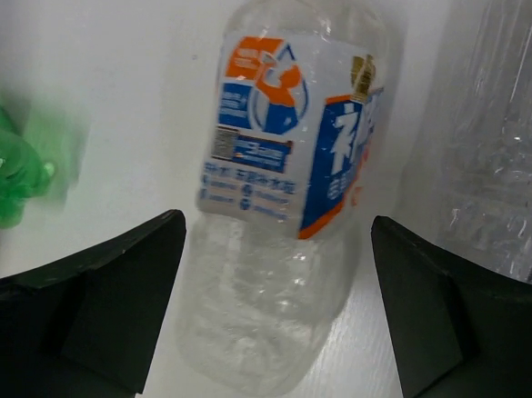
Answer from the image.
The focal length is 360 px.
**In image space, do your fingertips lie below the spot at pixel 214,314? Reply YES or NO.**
NO

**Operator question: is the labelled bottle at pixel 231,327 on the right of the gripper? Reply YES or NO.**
NO

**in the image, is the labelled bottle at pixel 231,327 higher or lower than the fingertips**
lower

